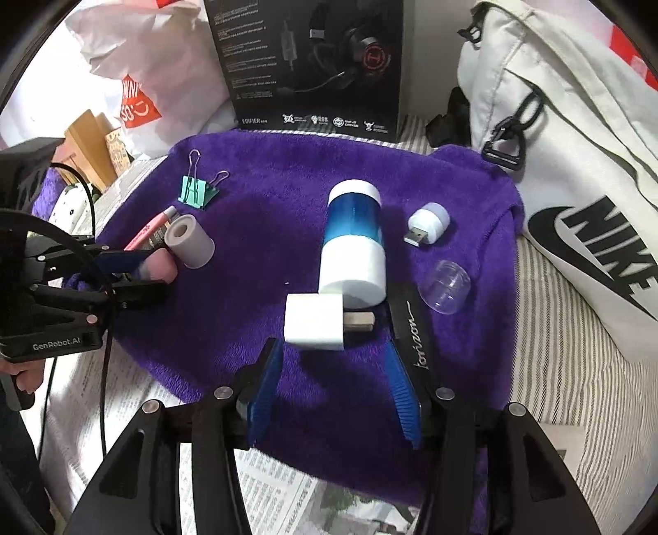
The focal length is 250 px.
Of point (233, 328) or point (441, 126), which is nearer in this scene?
point (233, 328)

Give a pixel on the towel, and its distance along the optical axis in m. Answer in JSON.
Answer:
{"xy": [267, 230], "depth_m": 0.181}

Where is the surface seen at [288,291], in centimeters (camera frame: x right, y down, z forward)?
(-2.9, 0.7, 15.6)

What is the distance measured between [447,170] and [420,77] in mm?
182

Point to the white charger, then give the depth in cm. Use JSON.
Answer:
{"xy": [314, 326], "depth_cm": 11.6}

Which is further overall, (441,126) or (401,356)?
(441,126)

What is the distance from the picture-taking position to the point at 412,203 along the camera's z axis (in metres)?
0.179

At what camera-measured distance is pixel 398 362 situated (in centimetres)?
9.6

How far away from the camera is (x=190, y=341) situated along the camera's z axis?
5.65 inches

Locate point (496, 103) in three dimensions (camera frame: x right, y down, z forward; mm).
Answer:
(110, -120, 113)

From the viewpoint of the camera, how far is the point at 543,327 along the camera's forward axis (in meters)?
0.134

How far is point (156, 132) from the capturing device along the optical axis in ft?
0.747

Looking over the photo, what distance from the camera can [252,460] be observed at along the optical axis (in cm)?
11.1

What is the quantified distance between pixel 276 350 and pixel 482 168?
0.183m

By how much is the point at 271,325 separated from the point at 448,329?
10.5 centimetres

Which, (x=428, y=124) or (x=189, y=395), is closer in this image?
(x=189, y=395)

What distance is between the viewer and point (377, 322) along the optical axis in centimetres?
14.2

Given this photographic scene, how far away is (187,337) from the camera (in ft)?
0.477

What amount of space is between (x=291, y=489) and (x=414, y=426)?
0.090m
